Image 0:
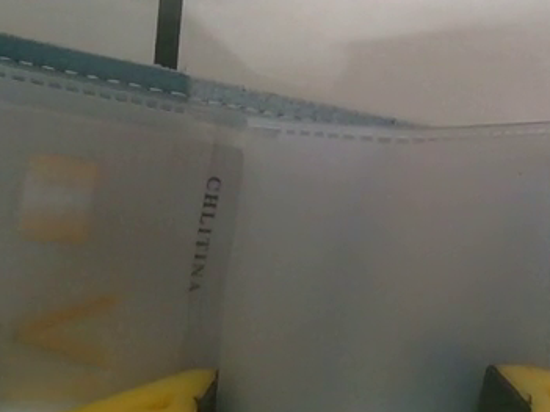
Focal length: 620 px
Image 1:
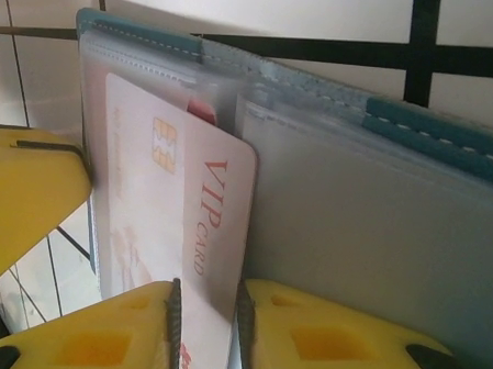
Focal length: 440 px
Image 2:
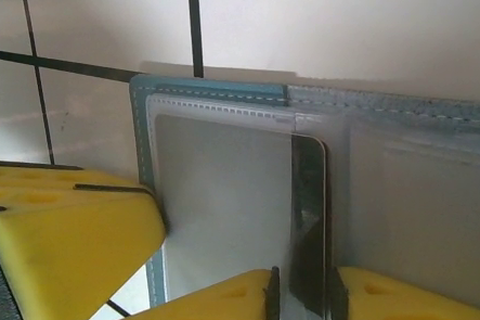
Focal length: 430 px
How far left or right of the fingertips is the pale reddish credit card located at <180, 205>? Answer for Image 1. 0.7 cm left
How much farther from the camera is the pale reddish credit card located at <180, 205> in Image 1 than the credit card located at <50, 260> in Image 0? 2.1 cm
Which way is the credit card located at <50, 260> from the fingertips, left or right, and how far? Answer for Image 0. 4.4 cm left
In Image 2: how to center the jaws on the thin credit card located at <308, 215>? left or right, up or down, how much 0.0 cm right; 1.2 cm up
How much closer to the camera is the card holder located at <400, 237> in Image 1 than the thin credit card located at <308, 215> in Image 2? 2.8 cm
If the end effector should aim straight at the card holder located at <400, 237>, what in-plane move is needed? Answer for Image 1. 3.0 cm right; 2.8 cm up
